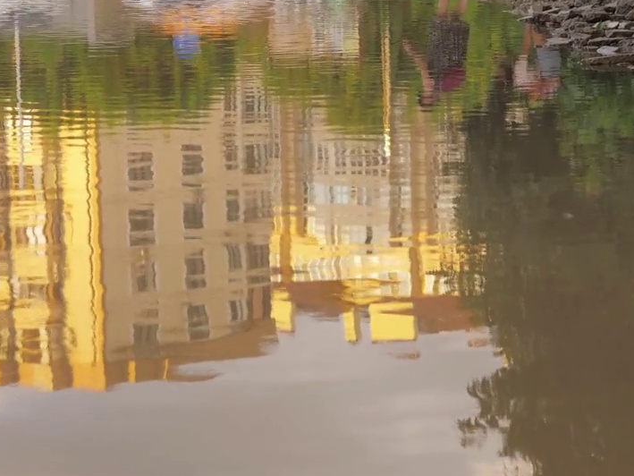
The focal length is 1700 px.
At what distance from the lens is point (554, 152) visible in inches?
407

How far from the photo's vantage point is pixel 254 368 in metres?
6.02

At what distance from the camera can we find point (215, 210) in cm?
883

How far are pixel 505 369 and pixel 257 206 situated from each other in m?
3.14

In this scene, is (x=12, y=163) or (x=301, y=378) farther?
(x=12, y=163)

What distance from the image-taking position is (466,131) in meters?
11.4

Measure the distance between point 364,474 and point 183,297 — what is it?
2241mm

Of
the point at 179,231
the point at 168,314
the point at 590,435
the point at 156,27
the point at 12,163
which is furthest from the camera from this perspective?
the point at 156,27

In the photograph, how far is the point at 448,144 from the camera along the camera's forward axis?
1089cm

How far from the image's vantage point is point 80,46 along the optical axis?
18.6 metres

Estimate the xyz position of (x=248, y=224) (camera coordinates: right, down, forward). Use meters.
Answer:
(-0.34, -0.07, 8.43)

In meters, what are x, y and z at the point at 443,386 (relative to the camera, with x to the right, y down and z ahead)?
(0.43, 0.50, 5.77)

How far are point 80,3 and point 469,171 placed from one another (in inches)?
710

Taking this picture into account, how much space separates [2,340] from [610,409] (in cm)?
231

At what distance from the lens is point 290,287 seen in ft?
23.6

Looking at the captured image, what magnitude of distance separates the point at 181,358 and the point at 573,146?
16.4 feet

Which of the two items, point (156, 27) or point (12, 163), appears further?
point (156, 27)

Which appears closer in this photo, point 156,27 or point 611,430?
point 611,430

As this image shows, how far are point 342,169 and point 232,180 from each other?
69 centimetres

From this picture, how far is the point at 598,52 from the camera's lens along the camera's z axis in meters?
16.2

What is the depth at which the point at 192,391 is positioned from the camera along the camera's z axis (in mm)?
5720

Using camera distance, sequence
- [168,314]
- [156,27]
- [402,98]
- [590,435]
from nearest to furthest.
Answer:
[590,435], [168,314], [402,98], [156,27]

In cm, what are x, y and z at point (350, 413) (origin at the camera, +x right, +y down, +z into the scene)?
(11, 57, 547)
